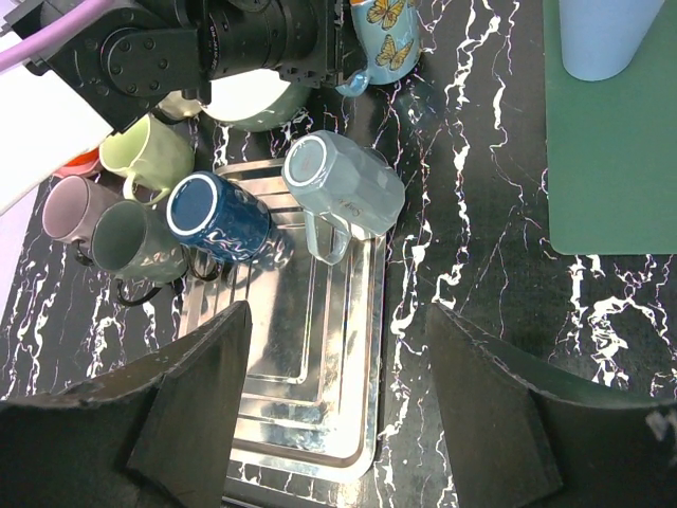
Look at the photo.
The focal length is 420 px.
(1) How far must the fingertips go to be at the metal tray at [317, 423]? Use a full sentence.
Solution: The distance separating the metal tray at [317, 423] from the fingertips is 12.3 inches.
(2) How far across, left or right, is the dark blue mug at [222, 217] from the jaws? Use a full sentence.
Solution: Relative to the jaws, the side-to-side position of the dark blue mug at [222, 217] is 4.9 inches left.
(3) What's the depth to the dark blue mug at [222, 217]? Use a full sentence.
Solution: The picture puts the dark blue mug at [222, 217] at a depth of 17.2 inches.
